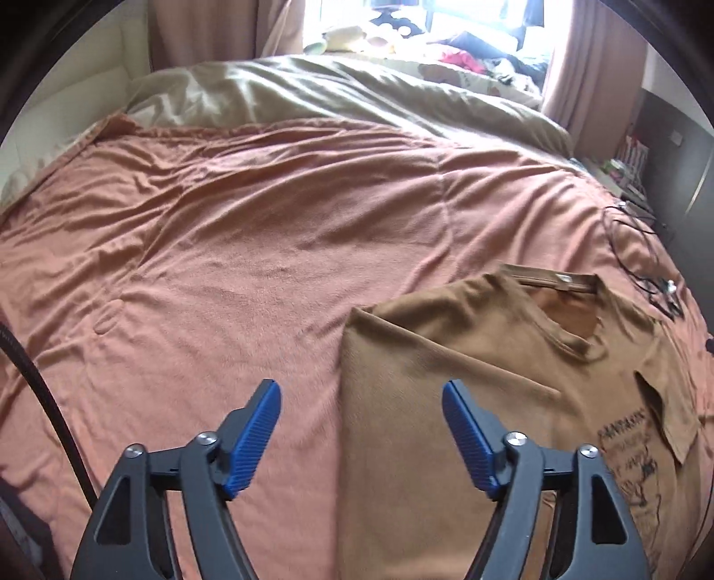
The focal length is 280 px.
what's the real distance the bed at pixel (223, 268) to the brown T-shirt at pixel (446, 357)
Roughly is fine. 23 centimeters.
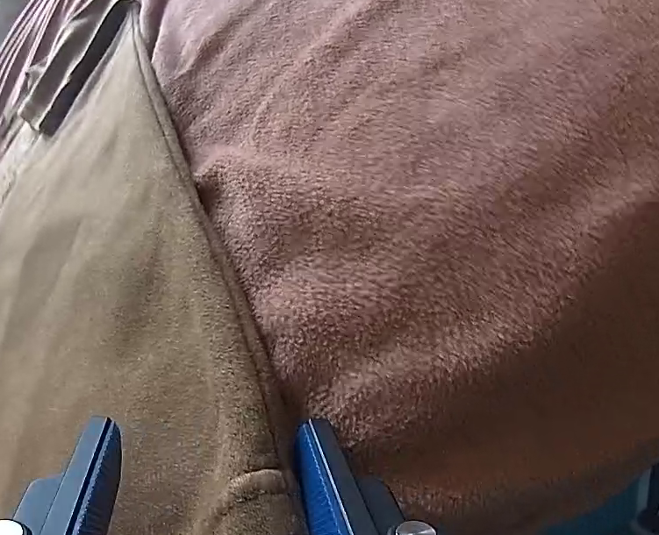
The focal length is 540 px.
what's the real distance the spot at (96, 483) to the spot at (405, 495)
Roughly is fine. 7 centimeters.
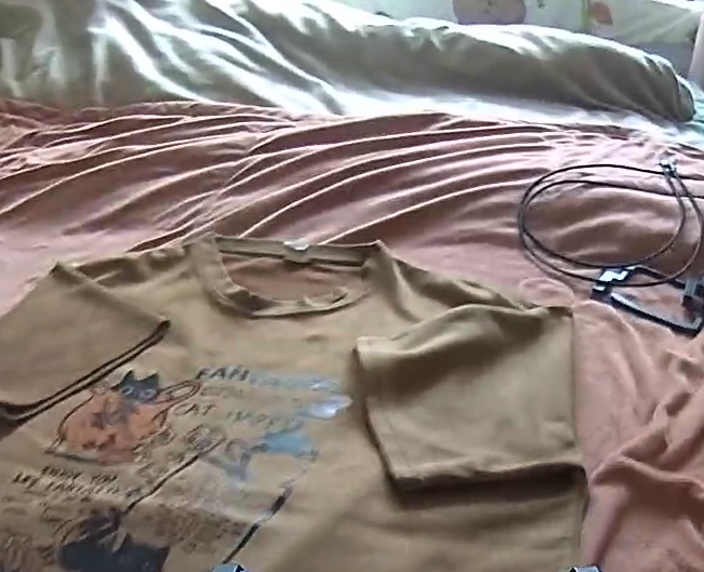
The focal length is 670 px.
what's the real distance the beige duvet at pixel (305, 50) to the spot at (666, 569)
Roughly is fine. 105 centimeters.
